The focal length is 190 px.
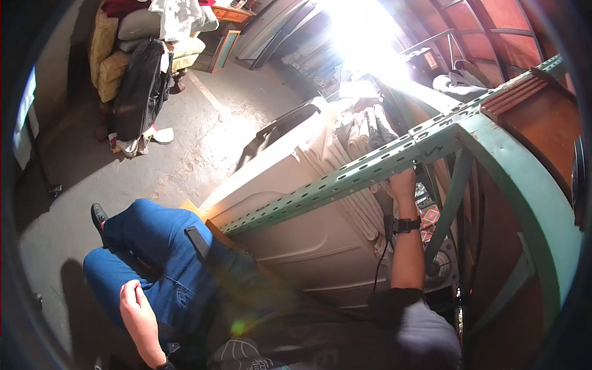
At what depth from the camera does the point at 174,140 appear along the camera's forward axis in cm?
122.4

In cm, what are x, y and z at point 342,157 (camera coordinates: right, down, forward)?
(11.4, -6.6, 50.1)

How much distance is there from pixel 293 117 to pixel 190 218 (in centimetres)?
146.6

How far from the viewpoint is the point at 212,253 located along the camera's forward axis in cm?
40.4

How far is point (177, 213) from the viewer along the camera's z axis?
0.433 metres

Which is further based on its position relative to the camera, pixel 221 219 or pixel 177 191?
pixel 177 191

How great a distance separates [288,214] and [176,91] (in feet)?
5.813

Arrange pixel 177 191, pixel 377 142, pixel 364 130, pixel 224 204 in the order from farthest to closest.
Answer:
pixel 177 191, pixel 224 204, pixel 364 130, pixel 377 142

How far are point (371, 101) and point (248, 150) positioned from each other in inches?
49.88

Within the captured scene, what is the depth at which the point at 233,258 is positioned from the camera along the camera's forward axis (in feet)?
1.419

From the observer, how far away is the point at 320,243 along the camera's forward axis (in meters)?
0.599

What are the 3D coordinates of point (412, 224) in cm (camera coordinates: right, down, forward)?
(28.5, 10.9, 41.2)

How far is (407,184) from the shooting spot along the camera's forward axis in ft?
1.469

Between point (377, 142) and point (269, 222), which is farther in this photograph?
point (269, 222)

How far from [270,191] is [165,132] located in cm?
123.1

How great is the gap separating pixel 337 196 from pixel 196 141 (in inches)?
55.78

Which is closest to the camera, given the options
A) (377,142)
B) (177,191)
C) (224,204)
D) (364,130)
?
(377,142)

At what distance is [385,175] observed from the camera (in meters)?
0.342

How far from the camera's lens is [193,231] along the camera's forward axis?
0.410m

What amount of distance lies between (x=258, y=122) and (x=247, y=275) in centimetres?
203.7

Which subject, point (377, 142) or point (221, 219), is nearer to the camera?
point (377, 142)

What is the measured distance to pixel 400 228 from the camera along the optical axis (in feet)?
1.406

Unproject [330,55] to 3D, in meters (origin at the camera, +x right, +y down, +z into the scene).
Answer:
(0.667, -2.782, 3.459)
